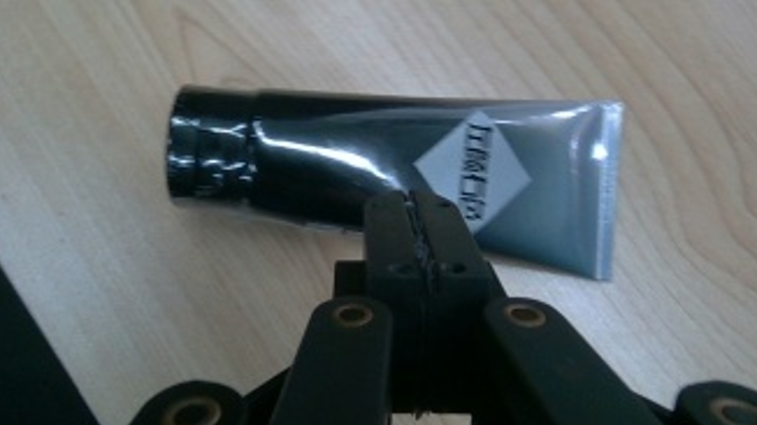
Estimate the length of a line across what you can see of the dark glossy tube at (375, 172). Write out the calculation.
Physical span ≈ 14.2 cm
Edge pixels: (166, 157), (615, 191)
Span in the image = sqrt((615 - 166)^2 + (191 - 157)^2) = 450 px
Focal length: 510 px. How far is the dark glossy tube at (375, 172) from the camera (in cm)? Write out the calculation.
Depth = focal length * physical span / span in the image = 510 * 14.2 / 450 = 16.1 cm
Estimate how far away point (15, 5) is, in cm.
18.5
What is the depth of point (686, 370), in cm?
17.1
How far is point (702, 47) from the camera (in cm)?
18.3
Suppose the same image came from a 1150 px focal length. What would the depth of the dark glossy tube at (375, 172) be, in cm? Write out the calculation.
Depth = focal length * physical span / span in the image = 1150 * 14.2 / 450 = 36.3 cm
